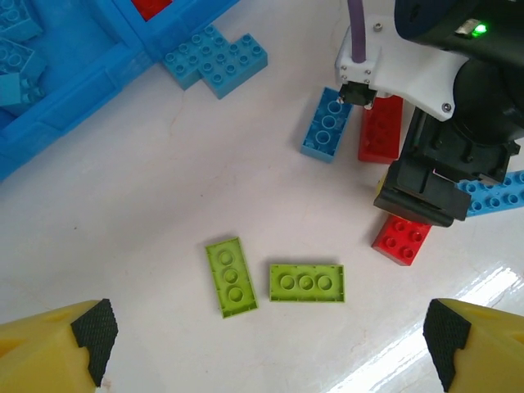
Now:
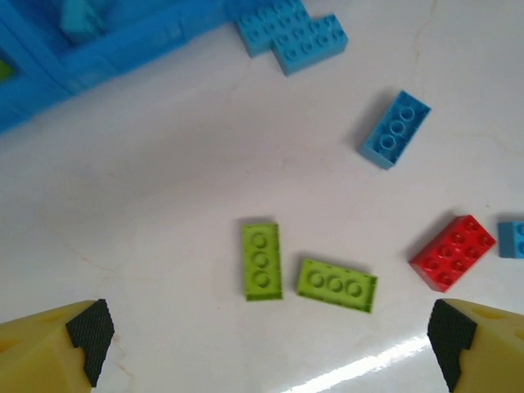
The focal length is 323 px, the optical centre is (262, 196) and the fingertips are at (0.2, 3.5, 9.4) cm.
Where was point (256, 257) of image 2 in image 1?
[225, 274]
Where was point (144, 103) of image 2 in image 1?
[93, 155]
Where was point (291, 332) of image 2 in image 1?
[274, 338]
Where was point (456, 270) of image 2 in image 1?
[414, 241]
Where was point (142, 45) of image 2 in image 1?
[75, 103]
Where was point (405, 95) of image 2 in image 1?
[329, 90]
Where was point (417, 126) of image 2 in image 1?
[346, 116]
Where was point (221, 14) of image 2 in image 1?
[145, 58]
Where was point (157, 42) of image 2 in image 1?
[90, 97]
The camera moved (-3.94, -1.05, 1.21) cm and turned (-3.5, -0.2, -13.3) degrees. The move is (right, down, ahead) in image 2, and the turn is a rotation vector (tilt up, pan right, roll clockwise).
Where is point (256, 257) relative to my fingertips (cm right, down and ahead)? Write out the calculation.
Match in image 1: (225, 274)
Lens distortion: small
Without the rotation = (225, 274) rotated by (3.5, 0.2, 13.3) degrees = (212, 243)
Shift in x = 212 − 256 = -44 px
Pixels from centre = 212 − 262 = -50 px
Depth = (focal length × move right − pixels from centre × move ahead) / shift = (323 × (-3.94) − (-50) × 1.21) / (-44) = (-1272.62 − (-60.5)) / (-44) = -1212.12 / (-44) = 27.5 cm
Right of the camera = (x − centre x) × depth / focal length = (256 − 262) × 27.5 / 323 = -0.5 cm
Down from the camera = (y − centre y) × depth / focal length = (257 − 196) × 27.5 / 323 = 5.2 cm
Offset = (right, down, depth) − fingertips = (-0.5, 5.2, 27.5) − (0.2, 3.5, 9.4) = (-0.7, 1.7, 18.1) cm
Between the fingers? no
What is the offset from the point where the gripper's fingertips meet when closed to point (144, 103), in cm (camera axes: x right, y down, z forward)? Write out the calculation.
Match in image 1: (93, 155)
Lens distortion: small
Without the rotation = (93, 155) rotated by (3.5, 0.2, 13.3) degrees = (109, 97)
Shift in x = 109 − 144 = -35 px
Pixels from centre = 109 − 262 = -153 px
Depth = (focal length × move right − pixels from centre × move ahead) / shift = (323 × (-3.94) − (-153) × 1.21) / (-35) = (-1272.62 − (-185.13)) / (-35) = -1087.49 / (-35) = 31.1 cm
Right of the camera = (x − centre x) × depth / focal length = (144 − 262) × 31.1 / 323 = -11.4 cm
Down from the camera = (y − centre y) × depth / focal length = (103 − 196) × 31.1 / 323 = -9.0 cm
Offset = (right, down, depth) − fingertips = (-11.4, -9.0, 31.1) − (0.2, 3.5, 9.4) = (-11.6, -12.5, 21.7) cm
Between the fingers? no
